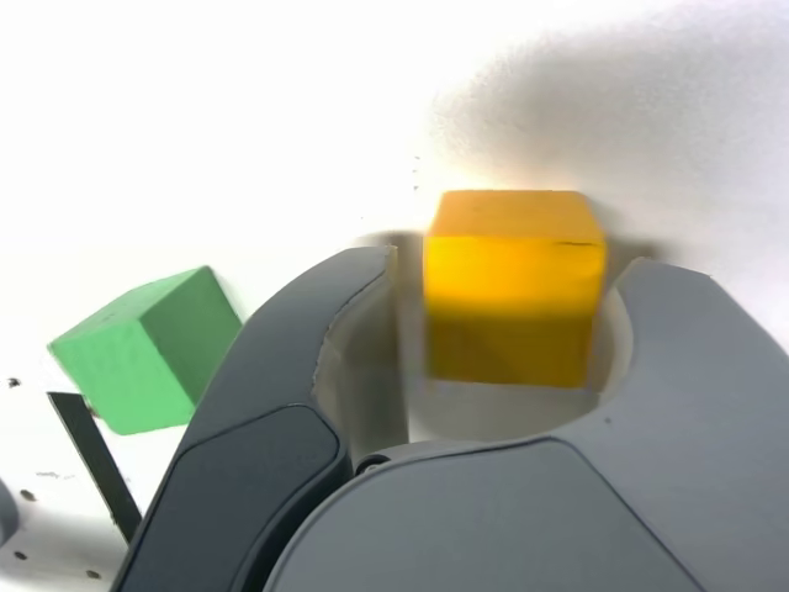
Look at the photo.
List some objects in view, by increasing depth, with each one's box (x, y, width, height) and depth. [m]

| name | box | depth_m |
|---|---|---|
| yellow cube | [423, 191, 182, 196] | 0.103 |
| green cube | [49, 266, 193, 168] | 0.146 |

